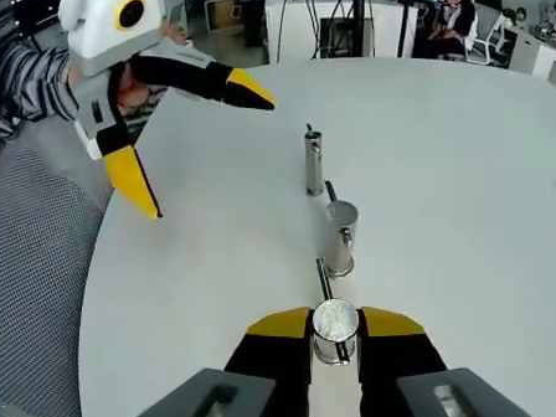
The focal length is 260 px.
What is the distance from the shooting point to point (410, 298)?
0.166 meters

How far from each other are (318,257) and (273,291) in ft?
0.142

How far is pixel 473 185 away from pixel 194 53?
306 millimetres

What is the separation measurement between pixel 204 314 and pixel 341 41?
8.649ft

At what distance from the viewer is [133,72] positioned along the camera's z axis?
0.179 m

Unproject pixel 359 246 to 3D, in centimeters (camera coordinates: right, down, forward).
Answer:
(6.4, 3.1, 20.1)

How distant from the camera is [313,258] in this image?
0.658 ft

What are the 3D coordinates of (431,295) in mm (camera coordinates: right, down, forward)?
(110, 67, 163)

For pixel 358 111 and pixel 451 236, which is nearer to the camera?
pixel 451 236

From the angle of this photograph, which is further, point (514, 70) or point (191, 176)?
point (514, 70)

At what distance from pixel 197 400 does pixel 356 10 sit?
854 mm

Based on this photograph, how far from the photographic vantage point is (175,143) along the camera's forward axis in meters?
0.333

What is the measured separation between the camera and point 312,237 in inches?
8.40

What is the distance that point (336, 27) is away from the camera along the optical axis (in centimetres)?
200.6

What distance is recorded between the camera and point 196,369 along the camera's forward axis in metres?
0.154

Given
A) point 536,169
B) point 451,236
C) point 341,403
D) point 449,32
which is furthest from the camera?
point 449,32

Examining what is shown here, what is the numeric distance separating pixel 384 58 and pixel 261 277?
0.532 meters

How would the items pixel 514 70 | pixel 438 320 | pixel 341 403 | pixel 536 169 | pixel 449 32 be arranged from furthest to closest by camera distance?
pixel 514 70 → pixel 449 32 → pixel 536 169 → pixel 438 320 → pixel 341 403

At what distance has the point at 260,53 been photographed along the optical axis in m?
2.714

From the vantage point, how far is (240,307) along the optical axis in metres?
0.183

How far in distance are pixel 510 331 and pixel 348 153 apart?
0.241 metres

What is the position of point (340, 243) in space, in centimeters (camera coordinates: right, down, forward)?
(3.6, 2.1, 15.1)

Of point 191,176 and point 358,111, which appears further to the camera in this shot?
point 358,111
